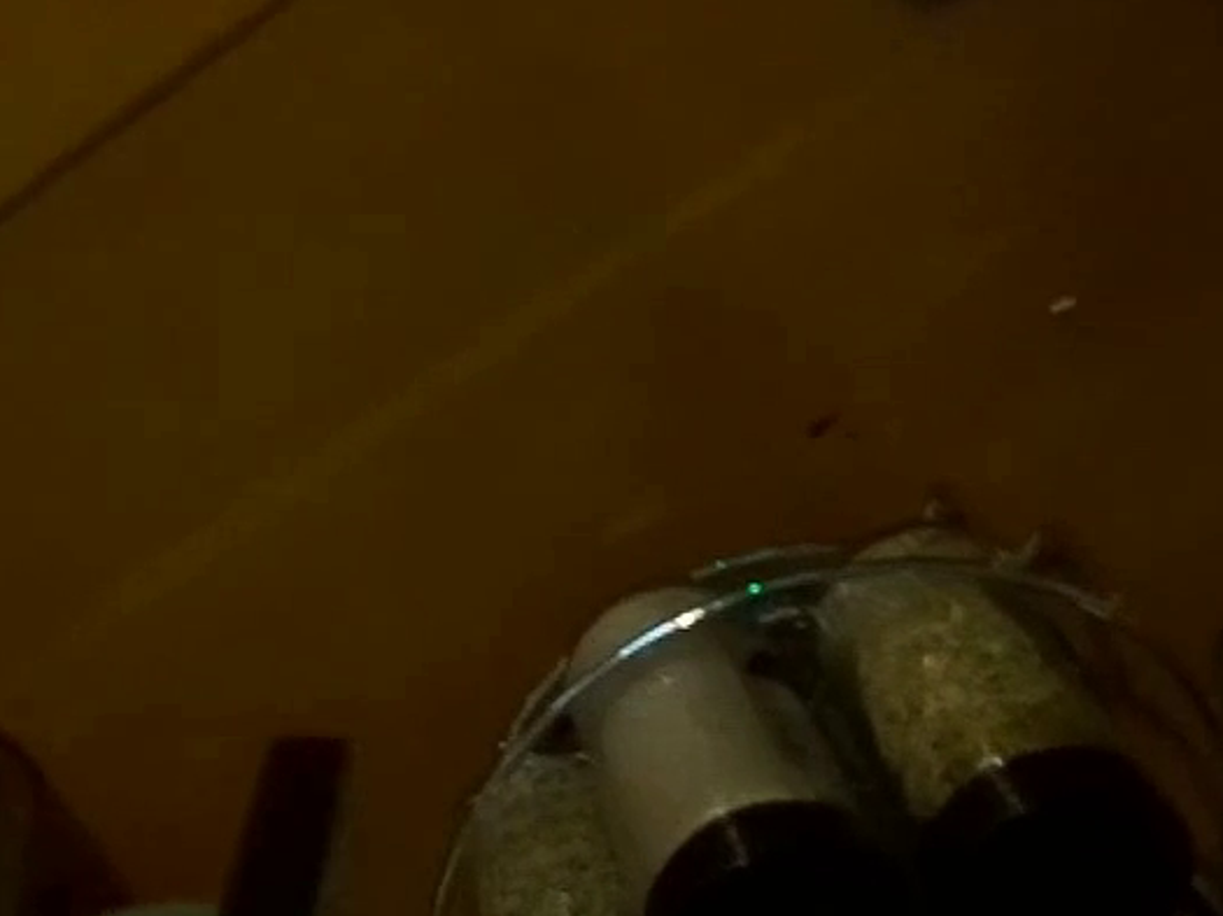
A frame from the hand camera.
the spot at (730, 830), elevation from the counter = 9.1 cm
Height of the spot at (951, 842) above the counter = 9.5 cm
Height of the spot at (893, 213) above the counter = 0.0 cm
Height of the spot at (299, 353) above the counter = 0.0 cm
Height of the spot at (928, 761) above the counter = 7.7 cm
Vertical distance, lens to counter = 31.9 cm
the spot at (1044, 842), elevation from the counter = 10.1 cm
